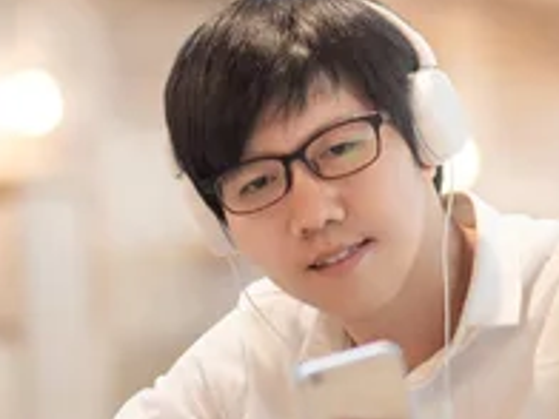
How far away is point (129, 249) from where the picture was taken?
939cm

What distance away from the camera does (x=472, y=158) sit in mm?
8743

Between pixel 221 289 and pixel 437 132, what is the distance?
765 cm

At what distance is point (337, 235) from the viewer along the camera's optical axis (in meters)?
2.19

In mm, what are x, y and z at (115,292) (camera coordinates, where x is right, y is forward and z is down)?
(-621, 9298, 313)

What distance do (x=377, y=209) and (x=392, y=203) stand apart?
0.02 m

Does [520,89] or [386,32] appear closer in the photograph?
[386,32]

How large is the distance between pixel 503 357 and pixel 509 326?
3cm

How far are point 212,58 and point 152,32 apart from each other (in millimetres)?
7289

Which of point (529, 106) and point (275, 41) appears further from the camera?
point (529, 106)

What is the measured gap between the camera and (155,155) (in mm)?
9459

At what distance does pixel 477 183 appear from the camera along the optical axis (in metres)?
10.3

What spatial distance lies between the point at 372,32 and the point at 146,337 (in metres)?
7.24

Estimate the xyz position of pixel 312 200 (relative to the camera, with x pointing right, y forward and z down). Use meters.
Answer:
(0.03, 2.17, -0.01)

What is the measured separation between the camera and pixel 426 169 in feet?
7.53

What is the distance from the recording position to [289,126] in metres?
2.18

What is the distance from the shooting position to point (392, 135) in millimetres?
2221

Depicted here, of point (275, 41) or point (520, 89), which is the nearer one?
point (275, 41)

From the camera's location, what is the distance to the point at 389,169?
2.21 m

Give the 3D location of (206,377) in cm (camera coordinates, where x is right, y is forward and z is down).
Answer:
(-7, 247, 17)

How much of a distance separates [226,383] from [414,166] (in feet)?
1.11
